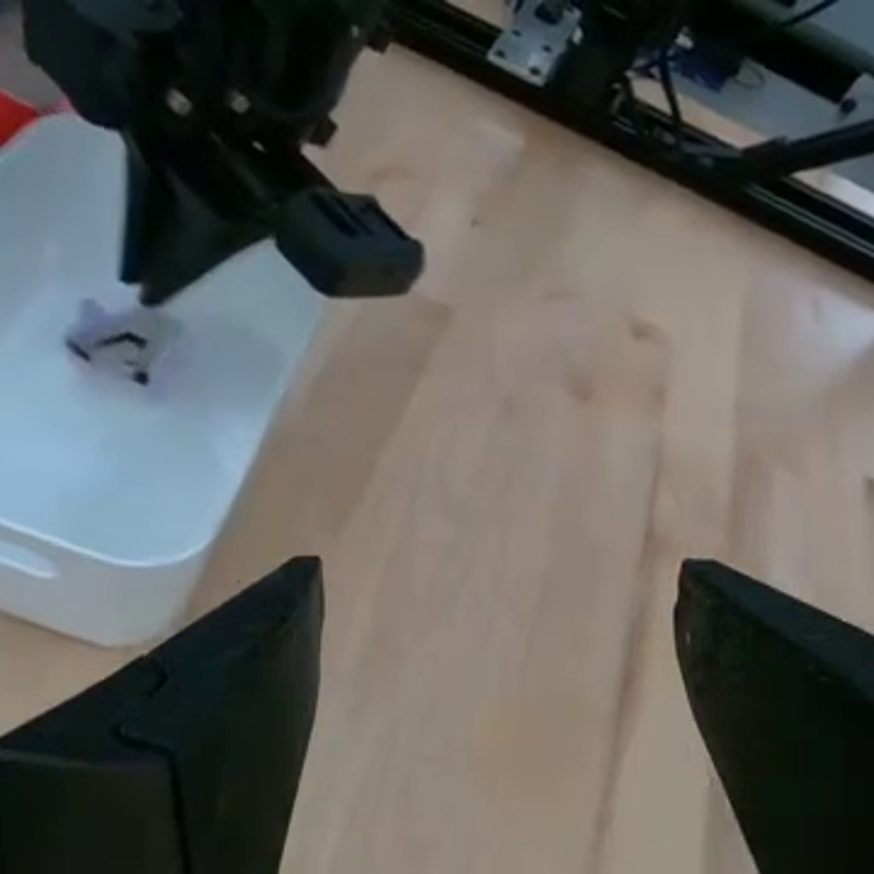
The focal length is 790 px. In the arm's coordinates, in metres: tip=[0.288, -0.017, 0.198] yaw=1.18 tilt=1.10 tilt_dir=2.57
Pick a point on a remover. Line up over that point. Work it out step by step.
Remover: at (120, 341)
Where the gripper would land: below the picture
Offset right in the picture ~ -0.091 m
Offset up in the picture ~ 0.210 m
Picture right, in the arm's axes = (cos(yaw), sin(yaw)) = (cos(1.18), sin(1.18)) = (0.381, 0.925)
Picture up, in the arm's axes = (-sin(yaw), cos(yaw)) = (-0.925, 0.381)
Move = offset right * picture right + offset up * picture up = -0.091 * (0.381, 0.925) + 0.210 * (-0.925, 0.381) = (-0.229, -0.004) m
Target = tip + move = (0.288, -0.017) + (-0.229, -0.004) = (0.059, -0.021) m
Distance to move = sqrt((-0.229)**2 + (-0.004)**2) = 0.229 m
Lined up before moving (within 0.02 m)? 0.229 >= 0.02, so no
